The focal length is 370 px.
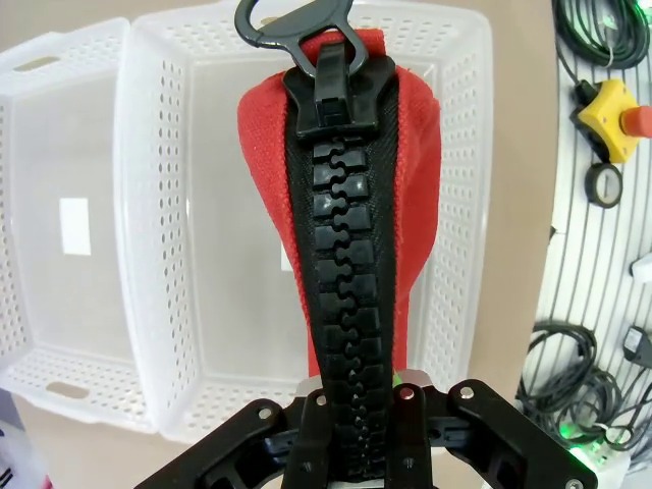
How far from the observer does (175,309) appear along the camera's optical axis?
0.258m

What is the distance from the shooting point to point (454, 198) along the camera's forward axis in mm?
228

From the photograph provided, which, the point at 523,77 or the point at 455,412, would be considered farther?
the point at 523,77

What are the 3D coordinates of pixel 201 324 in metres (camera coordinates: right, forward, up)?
(-0.105, 0.291, -0.062)

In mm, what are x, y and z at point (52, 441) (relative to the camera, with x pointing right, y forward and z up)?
(-366, 343, -253)

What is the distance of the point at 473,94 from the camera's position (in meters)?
0.193

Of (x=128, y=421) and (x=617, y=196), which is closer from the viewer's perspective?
(x=128, y=421)

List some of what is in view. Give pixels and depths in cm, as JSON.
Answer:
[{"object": "yellow emergency button", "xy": [611, 113], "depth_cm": 31.4}, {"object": "pouch", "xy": [418, 203], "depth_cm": 11.1}]

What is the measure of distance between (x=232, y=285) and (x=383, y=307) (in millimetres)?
221

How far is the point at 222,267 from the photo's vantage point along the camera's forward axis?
0.281 metres

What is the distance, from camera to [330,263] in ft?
0.257

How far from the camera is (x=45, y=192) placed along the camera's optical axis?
269mm

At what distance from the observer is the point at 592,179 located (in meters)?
0.371

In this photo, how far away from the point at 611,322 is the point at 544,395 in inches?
6.01

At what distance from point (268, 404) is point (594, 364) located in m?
0.560

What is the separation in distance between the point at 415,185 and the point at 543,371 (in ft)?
1.583

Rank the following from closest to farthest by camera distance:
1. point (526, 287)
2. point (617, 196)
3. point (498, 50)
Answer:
1. point (498, 50)
2. point (526, 287)
3. point (617, 196)

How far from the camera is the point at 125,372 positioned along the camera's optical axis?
29.4cm
